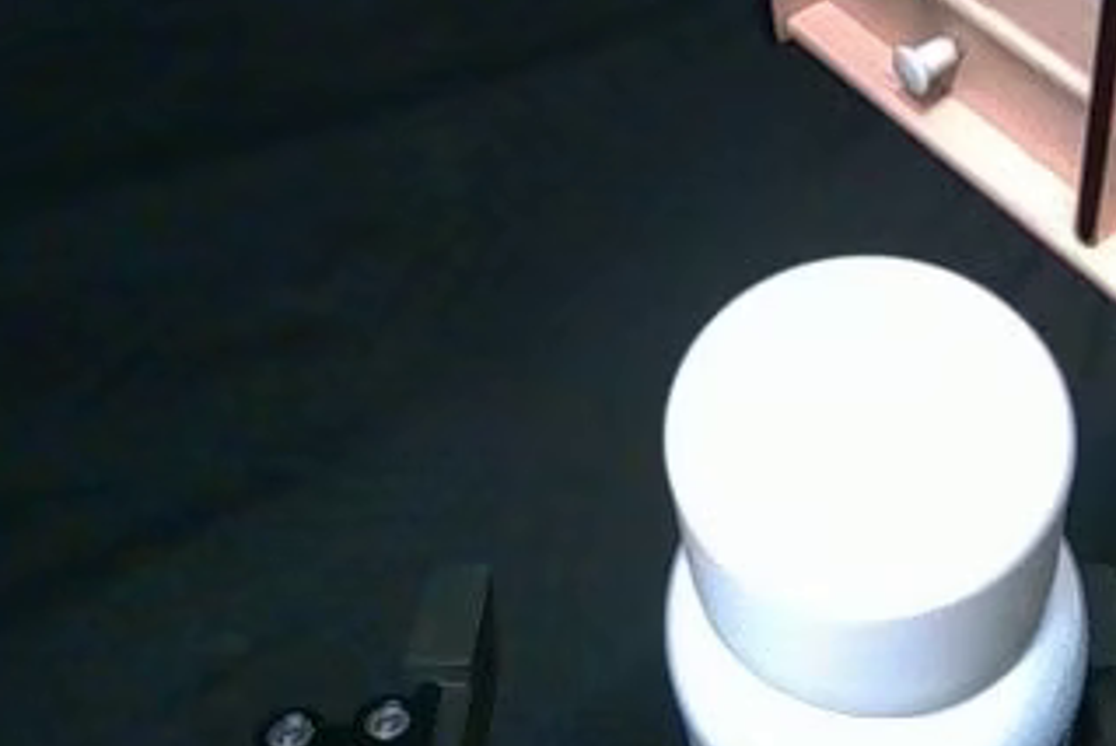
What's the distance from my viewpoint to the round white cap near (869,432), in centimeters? 11.8
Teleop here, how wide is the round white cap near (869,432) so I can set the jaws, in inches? 1.3
